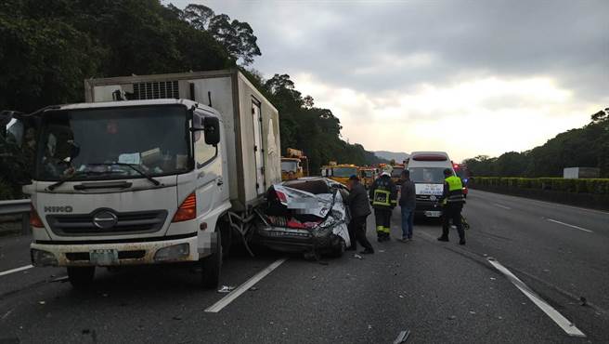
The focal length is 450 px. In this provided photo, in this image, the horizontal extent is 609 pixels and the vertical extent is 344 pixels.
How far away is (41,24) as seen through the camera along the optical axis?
16.4 metres

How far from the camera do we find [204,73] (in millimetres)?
6922

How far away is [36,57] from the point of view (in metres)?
15.5

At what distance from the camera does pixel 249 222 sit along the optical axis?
26.9 feet

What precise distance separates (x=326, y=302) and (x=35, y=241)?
3.48m

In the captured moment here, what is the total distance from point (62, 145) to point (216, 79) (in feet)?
8.06

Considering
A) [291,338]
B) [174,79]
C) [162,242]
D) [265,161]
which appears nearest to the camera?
[291,338]

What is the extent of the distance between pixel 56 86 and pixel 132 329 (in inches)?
610

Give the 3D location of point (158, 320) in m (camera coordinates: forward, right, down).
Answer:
(4.80, -1.56, 1.58)

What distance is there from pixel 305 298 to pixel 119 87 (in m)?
4.30

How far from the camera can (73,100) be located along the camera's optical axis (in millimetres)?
18469

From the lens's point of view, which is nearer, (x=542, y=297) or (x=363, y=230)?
(x=542, y=297)

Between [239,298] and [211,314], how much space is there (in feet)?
2.29

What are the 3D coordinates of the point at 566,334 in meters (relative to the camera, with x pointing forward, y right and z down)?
(4.49, 2.61, 1.61)

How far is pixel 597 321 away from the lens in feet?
16.3

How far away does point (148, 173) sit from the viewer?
5148 mm

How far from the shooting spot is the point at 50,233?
5105 mm

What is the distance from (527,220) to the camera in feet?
52.6

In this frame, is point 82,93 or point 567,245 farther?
point 82,93

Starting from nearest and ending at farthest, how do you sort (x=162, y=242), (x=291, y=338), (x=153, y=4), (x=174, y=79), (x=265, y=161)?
(x=291, y=338), (x=162, y=242), (x=174, y=79), (x=265, y=161), (x=153, y=4)

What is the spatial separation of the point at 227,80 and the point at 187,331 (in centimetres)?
388

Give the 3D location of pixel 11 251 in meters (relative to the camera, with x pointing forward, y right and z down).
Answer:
(9.54, -6.20, 1.68)

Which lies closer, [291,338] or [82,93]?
[291,338]
